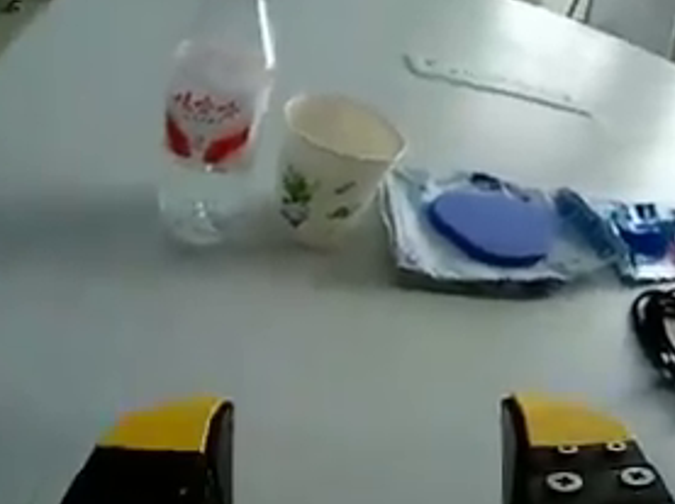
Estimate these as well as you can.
> Would you mind estimating how wide the paper cup at pixel 330,166 is? [mm]
Approximately 62 millimetres.
> Which lies at the greater depth: the blue disc at pixel 483,227 or the red label at pixel 213,122?
The blue disc is further away.
> Which is closer to the camera if you compare the blue packet at pixel 627,232 and the long white strip at pixel 495,81?
The blue packet, by the look of it.
> How long is the paper cup at pixel 330,166, as best you can tell? [mm]
I make the paper cup at pixel 330,166 about 93 millimetres.
> How distant is the blue packet at pixel 627,232 from the white table at pixel 62,329? [mm]
Straight line: 433 millimetres.
